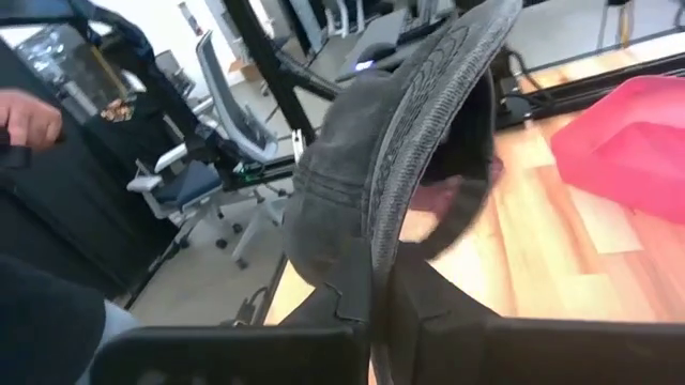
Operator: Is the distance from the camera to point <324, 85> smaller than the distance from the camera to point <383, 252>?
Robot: No
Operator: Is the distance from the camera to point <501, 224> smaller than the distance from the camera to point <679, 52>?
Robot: Yes
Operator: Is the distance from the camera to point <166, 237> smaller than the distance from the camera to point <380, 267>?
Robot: No
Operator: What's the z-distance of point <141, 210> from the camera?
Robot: 236.5cm
